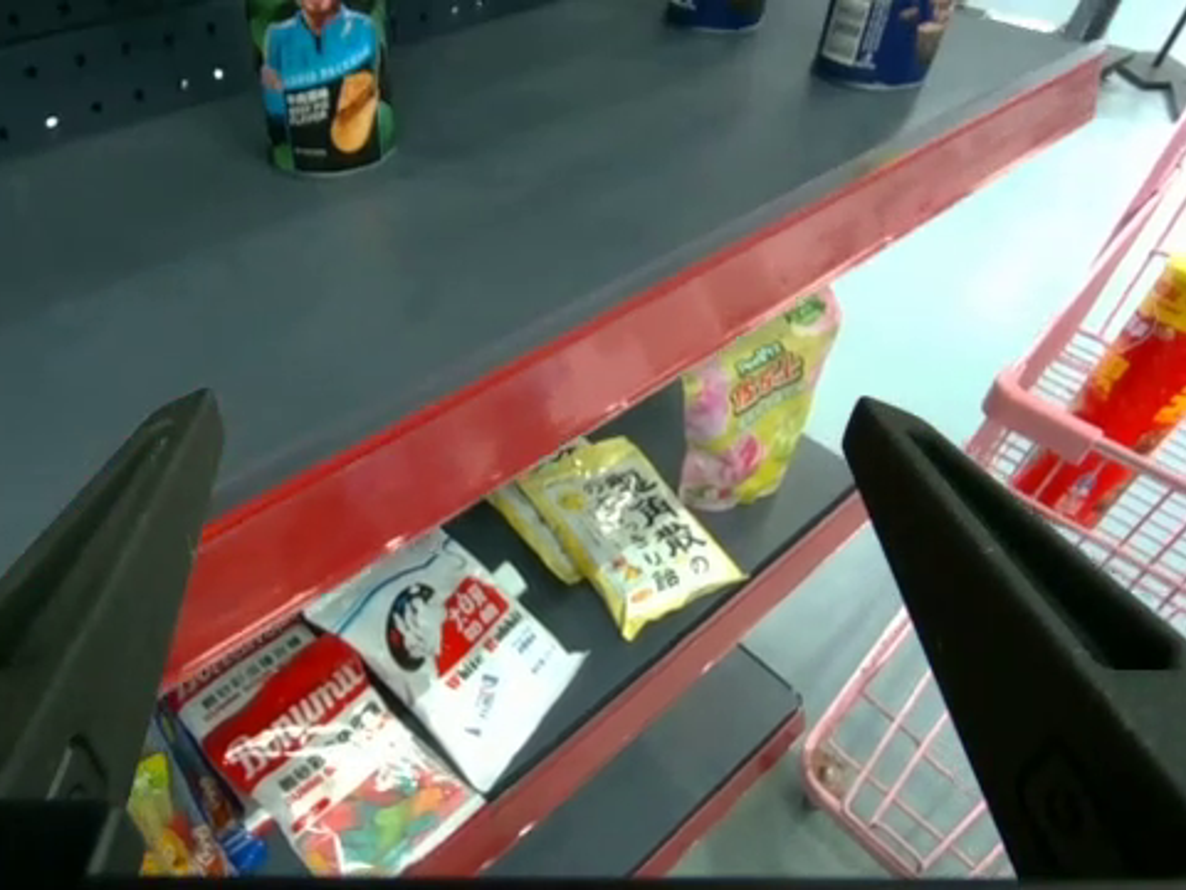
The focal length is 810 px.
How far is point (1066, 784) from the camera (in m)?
0.08
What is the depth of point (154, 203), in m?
0.39
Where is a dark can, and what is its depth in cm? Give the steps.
Pixel: (317, 35)
Opposite edges: (263, 89), (384, 79)
Span in the image = √((384 - 263)² + (89 - 79)²) = 121 px
Actual span ≈ 5.7 cm
Distance = focal length · actual span / span in the image = 810 · 5.7 / 121 = 38.2 cm
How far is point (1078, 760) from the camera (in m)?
0.08
